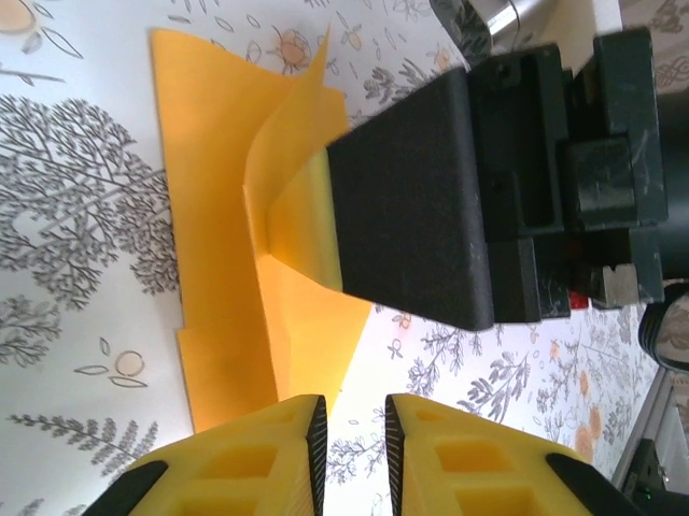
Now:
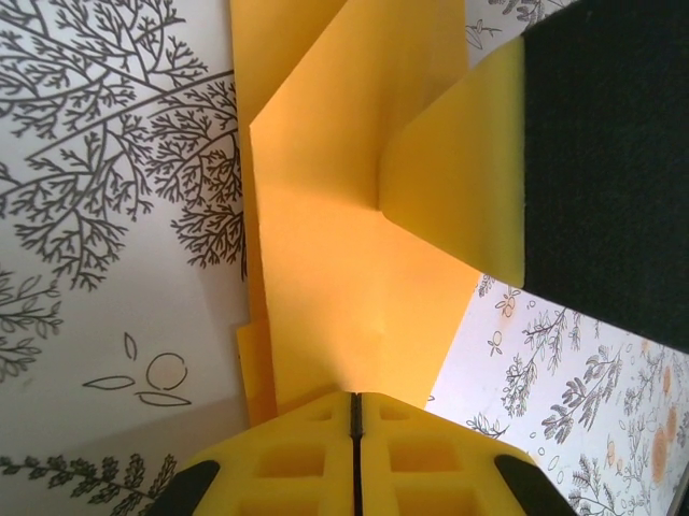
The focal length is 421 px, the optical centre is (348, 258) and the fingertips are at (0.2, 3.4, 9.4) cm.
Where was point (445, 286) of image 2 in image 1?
[343, 304]
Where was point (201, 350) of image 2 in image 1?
[153, 350]
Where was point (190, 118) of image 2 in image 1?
[140, 200]
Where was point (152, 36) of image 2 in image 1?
[115, 153]
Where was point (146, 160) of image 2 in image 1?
[113, 228]
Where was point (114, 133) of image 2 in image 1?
[92, 214]
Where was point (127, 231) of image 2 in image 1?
[102, 273]
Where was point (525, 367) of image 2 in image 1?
[427, 368]
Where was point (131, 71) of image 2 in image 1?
[102, 175]
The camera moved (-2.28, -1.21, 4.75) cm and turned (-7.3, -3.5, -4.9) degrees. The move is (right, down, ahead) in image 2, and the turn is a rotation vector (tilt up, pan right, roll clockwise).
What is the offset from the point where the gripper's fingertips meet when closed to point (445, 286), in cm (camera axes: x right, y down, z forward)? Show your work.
In image 1: (343, 304)
Lens distortion: small
Corrected for the turn = (343, 304) rotated by (7.3, 3.5, 4.9) degrees = (367, 251)
Disparity in x = 367 − 445 = -78 px
Pixels from centre = 367 − 348 = 19 px
Depth = (focal length × move right − pixels from centre × move ahead) / disparity = (421 × (-2.28) − 19 × 4.75) / (-78) = (-959.88 − 90.25) / (-78) = -1050.13 / (-78) = 13.5 cm
Right of the camera = (x − centre x) × depth / focal length = (445 − 348) × 13.5 / 421 = 3.1 cm
Down from the camera = (y − centre y) × depth / focal length = (286 − 258) × 13.5 / 421 = 0.9 cm
From the fingertips = (right, down, depth) − fingertips = (3.1, 0.9, 13.5) − (0.2, 3.4, 9.4) = (2.9, -2.5, 4.1) cm
Between the fingers? no
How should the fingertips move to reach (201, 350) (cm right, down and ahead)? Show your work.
In image 1: (153, 350)
Lens distortion: small
Corrected for the turn = (153, 350) rotated by (7.3, 3.5, 4.9) degrees = (182, 278)
Disparity in y = 278 − 350 = -72 px
Pixels from centre = 278 − 258 = 20 px
Depth = (focal length × move down − pixels from centre × move ahead) / disparity = (421 × (-1.21) − 20 × 4.75) / (-72) = (-509.41 − 95) / (-72) = -604.41 / (-72) = 8.4 cm
Right of the camera = (x − centre x) × depth / focal length = (201 − 348) × 8.4 / 421 = -2.9 cm
Down from the camera = (y − centre y) × depth / focal length = (350 − 258) × 8.4 / 421 = 1.8 cm
From the fingertips = (right, down, depth) − fingertips = (-2.9, 1.8, 8.4) − (0.2, 3.4, 9.4) = (-3.1, -1.6, -1.0) cm
Between the fingers? no
